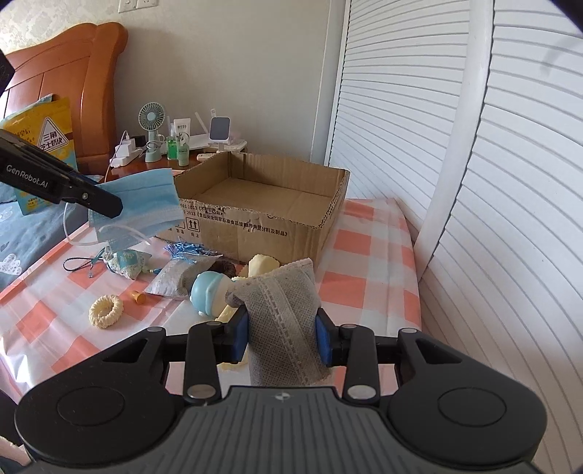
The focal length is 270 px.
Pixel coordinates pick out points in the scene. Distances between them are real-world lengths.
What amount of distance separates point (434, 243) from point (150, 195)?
388 mm

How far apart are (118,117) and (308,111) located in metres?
0.789

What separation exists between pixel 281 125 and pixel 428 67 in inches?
27.89

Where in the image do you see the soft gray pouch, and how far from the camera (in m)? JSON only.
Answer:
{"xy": [282, 321], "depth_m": 0.129}

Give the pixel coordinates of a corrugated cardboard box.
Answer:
(277, 215)

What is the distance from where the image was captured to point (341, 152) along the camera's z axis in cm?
90.5

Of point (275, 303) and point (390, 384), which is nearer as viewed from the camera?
point (275, 303)

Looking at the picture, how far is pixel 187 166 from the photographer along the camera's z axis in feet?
2.606

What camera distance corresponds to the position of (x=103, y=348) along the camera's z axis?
220 mm

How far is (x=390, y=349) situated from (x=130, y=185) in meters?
0.222

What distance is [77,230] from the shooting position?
15.10 inches

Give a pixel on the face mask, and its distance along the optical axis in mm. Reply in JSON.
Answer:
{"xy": [146, 204], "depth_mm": 208}

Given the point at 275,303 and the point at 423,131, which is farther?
the point at 423,131

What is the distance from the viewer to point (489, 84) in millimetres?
222

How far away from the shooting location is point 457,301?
1.053 feet

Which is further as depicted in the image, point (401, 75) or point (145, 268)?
point (401, 75)

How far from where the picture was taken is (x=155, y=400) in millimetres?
53

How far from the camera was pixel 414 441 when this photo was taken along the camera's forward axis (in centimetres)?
4.1

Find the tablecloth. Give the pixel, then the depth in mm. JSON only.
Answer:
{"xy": [368, 263], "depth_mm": 367}

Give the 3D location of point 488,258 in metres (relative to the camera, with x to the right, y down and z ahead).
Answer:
(0.252, 0.012, 0.268)

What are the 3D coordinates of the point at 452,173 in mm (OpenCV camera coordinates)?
(241, -109, 327)
